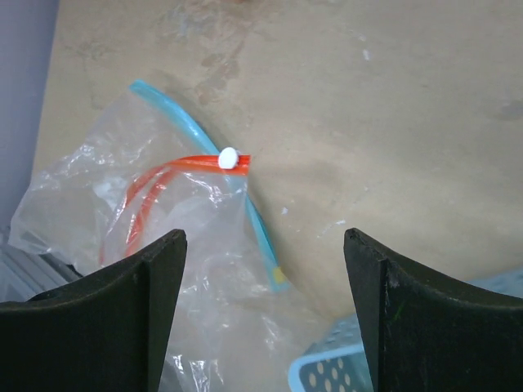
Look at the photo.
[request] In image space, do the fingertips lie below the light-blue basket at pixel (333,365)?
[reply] No.
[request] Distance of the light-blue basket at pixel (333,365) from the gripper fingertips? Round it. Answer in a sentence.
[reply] It measures 0.17 meters.
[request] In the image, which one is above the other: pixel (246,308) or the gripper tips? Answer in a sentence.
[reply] In the image, the gripper tips are above pixel (246,308).
